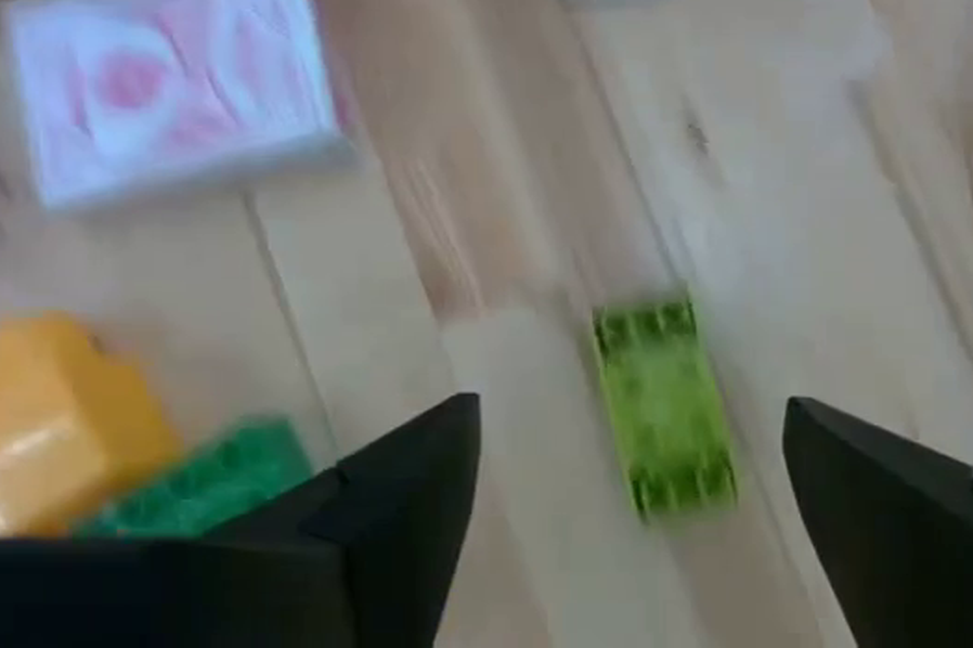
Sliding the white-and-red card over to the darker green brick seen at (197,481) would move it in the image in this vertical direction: down.
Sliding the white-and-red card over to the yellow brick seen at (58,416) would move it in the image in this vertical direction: down.
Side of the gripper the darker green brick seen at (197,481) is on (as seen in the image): left
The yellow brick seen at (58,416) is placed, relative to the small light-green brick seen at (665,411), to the left in this shot.
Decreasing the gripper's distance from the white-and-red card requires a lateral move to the left.
